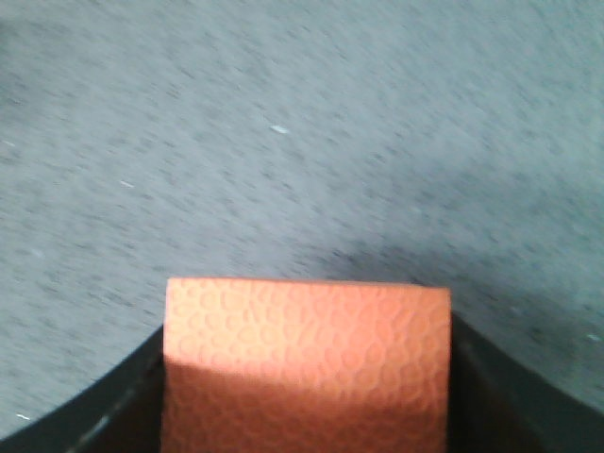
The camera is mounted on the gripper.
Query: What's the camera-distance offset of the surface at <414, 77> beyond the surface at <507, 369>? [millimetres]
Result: 169 millimetres
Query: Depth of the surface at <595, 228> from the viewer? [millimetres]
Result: 219 millimetres
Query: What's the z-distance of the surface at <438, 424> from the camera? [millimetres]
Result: 67 millimetres
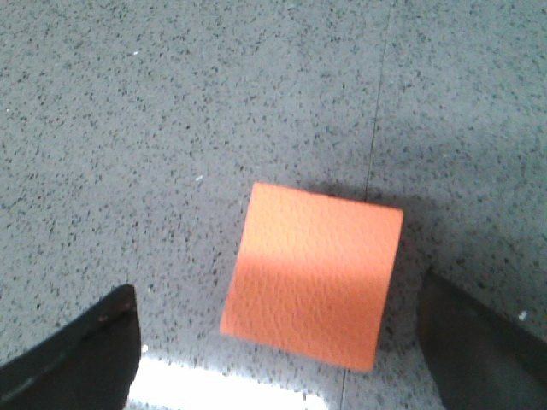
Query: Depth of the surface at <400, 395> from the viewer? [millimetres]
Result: 202 millimetres
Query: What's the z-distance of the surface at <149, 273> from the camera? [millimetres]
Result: 235 millimetres
